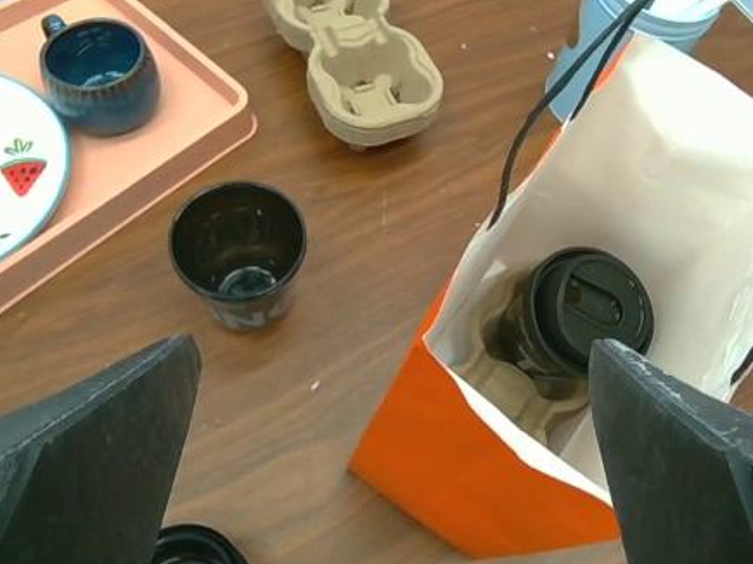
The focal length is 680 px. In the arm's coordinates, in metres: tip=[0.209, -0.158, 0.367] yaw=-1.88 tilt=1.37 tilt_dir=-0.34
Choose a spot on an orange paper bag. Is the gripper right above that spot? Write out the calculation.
Orange paper bag: pixel (672, 175)
Where the gripper would land: (341, 542)
Error right in the image ≈ 0.175 m
Error up in the image ≈ 0.178 m
Image right, in the arm's axes = (cos(yaw), sin(yaw)) = (cos(-1.88), sin(-1.88)) = (-0.304, -0.953)
Image up, in the arm's axes = (-sin(yaw), cos(yaw)) = (0.953, -0.304)
Move = error right · image right + error up · image up = 0.175 · (-0.304, -0.953) + 0.178 · (0.953, -0.304) = (0.116, -0.221) m
New position = tip + move = (0.209, -0.158) + (0.116, -0.221) = (0.325, -0.379) m
Distance to move = √(0.116² + (-0.221)²) = 0.250 m
Lined up (within 0.02 m)? 0.250 ≥ 0.02, so no
